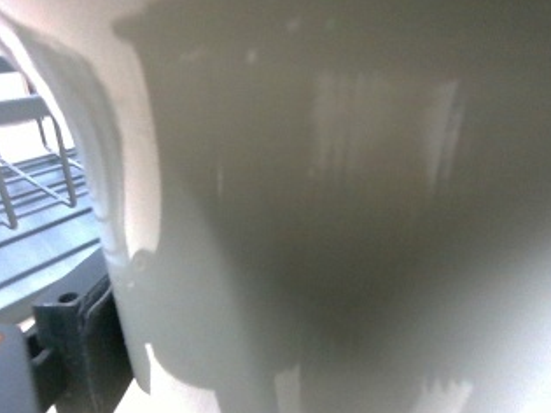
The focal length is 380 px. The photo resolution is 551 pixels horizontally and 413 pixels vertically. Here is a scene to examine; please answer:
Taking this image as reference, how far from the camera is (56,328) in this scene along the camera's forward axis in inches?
2.62

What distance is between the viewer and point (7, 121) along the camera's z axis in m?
0.153

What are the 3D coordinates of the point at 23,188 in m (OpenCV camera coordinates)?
(-0.146, -0.011, 0.227)

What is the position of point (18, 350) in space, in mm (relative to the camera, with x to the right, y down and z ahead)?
(-42, 24, 63)

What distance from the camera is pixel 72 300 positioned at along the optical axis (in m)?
0.069

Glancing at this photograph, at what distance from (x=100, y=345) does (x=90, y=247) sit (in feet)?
0.510

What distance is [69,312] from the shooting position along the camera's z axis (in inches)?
2.58

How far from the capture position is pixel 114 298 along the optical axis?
7.3 centimetres

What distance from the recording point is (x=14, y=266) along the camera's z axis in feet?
0.623

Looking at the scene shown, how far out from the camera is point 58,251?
20.3cm

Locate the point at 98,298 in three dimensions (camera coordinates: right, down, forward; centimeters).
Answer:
(-3.3, 1.7, 7.1)

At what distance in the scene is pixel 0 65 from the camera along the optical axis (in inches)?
8.95

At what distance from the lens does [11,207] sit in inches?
6.78
